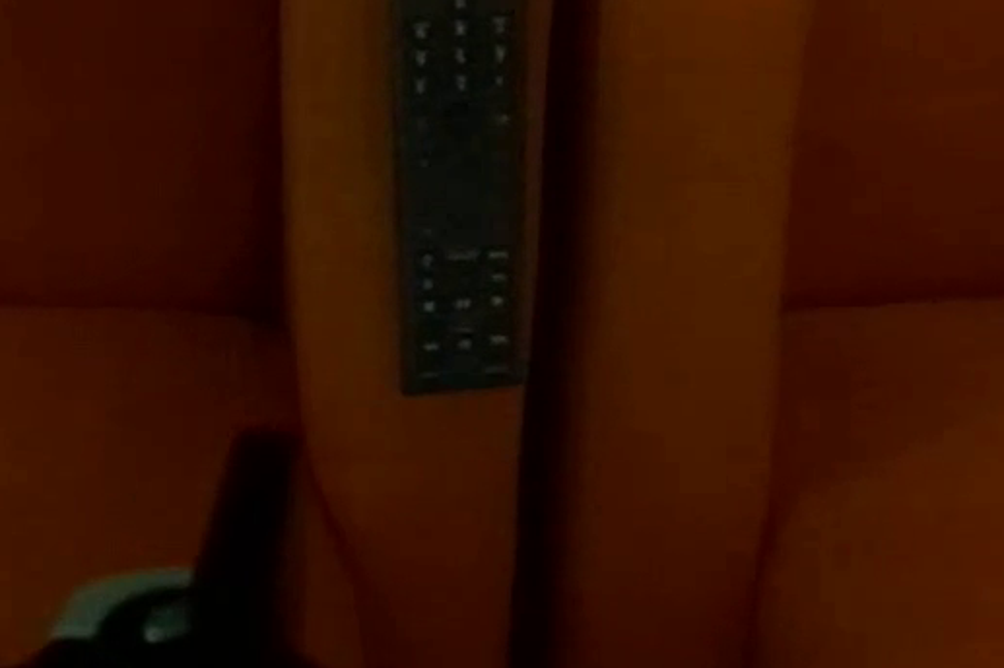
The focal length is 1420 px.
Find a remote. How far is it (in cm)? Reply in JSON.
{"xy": [463, 162], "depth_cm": 50.2}
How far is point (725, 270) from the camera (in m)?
0.537
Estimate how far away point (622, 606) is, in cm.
58.5
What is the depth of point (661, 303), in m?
0.541
